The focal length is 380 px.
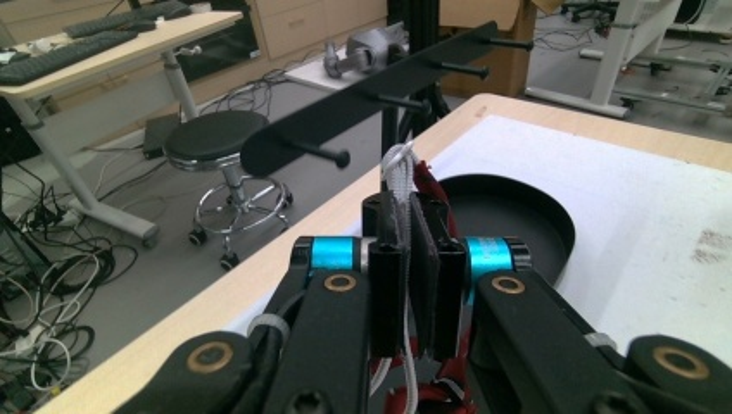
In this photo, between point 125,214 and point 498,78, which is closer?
point 125,214

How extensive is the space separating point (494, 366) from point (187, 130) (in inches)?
49.45

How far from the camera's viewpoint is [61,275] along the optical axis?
1.297 metres

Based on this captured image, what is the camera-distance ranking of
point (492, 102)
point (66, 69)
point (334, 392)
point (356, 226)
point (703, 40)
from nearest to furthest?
point (334, 392) → point (356, 226) → point (492, 102) → point (66, 69) → point (703, 40)

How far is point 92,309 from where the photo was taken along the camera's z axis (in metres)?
1.205

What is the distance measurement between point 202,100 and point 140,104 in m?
0.896

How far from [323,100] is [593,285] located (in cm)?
28.1

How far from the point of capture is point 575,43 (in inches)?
112.40

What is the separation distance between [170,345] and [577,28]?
3.804m

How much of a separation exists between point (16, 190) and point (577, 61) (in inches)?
132.66

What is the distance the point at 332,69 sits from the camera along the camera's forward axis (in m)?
2.548

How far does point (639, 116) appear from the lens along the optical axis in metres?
1.843

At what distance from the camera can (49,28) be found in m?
1.792

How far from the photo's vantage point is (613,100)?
1.933m

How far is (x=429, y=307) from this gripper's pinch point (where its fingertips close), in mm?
36

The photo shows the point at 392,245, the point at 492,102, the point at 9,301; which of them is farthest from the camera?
the point at 9,301

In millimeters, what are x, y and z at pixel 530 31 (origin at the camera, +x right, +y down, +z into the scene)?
(849, -905, 1920)

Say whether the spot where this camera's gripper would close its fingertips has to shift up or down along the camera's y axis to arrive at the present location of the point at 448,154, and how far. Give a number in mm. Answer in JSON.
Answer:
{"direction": "up", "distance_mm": 79}

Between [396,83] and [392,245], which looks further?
[396,83]

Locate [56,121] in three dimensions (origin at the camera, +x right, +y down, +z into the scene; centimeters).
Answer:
(-111.7, -30.8, 133.9)

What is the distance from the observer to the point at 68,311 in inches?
47.06

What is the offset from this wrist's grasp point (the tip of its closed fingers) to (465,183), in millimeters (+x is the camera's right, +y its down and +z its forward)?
(101, -34, 304)

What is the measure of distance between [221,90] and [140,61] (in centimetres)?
147.3

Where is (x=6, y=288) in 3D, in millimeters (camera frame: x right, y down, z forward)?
(-1177, 268, 1217)

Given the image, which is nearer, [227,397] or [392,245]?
[227,397]

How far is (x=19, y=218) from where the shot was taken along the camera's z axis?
152.2 cm

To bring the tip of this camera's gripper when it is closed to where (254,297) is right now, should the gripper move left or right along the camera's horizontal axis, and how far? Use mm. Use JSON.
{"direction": "left", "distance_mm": 115}
